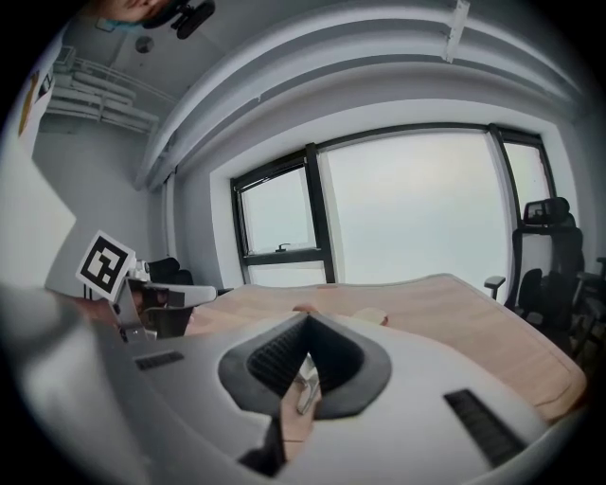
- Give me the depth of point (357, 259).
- 1.072 metres
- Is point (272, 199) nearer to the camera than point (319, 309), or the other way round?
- point (319, 309)
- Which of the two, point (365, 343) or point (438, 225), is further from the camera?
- point (438, 225)
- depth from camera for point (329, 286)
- 0.798 metres
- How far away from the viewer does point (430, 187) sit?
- 0.818 metres
